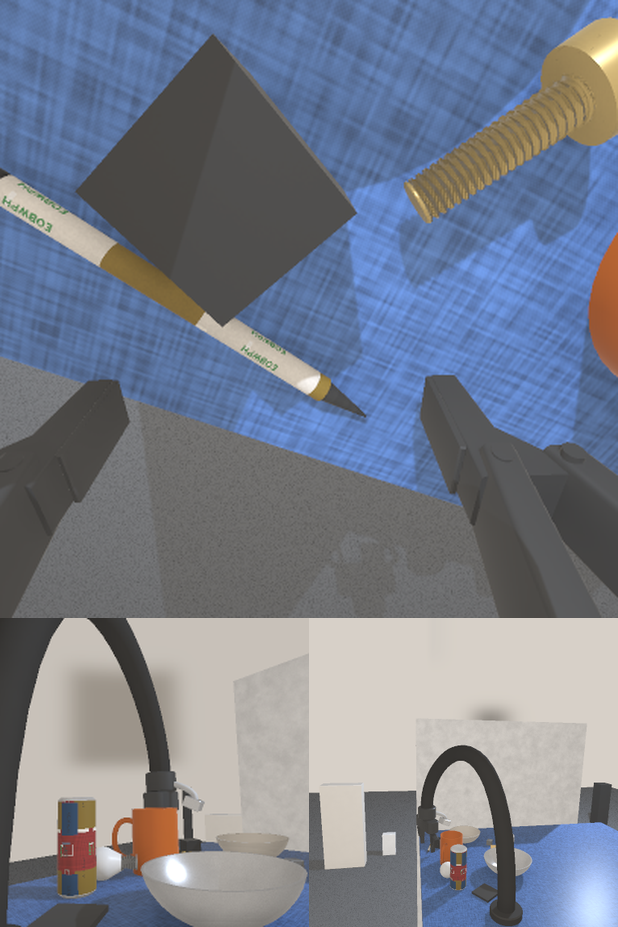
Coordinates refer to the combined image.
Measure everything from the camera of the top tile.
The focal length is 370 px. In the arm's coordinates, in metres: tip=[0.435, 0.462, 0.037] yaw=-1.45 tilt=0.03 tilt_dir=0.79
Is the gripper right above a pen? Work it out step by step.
Pen: pixel (129, 269)
Spot straight below the gripper: (279, 371)
Gap right in the image ≈ -0.038 m
Gap up in the image ≈ 0.038 m
Image right, in the arm's axes = (cos(yaw), sin(yaw)) = (cos(-1.45), sin(-1.45)) = (0.121, -0.993)
Image up, in the arm's axes = (-sin(yaw), cos(yaw)) = (0.993, 0.121)
Move = gap right · image right + gap up · image up = -0.038 · (0.121, -0.993) + 0.038 · (0.993, 0.121) = (0.033, 0.042) m
Goal = tip + move = (0.435, 0.462) + (0.033, 0.042) = (0.468, 0.504) m
Length of the move = √(0.033² + 0.042²) = 0.053 m
Lined up (within 0.02 m)? 0.053 ≥ 0.02, so no
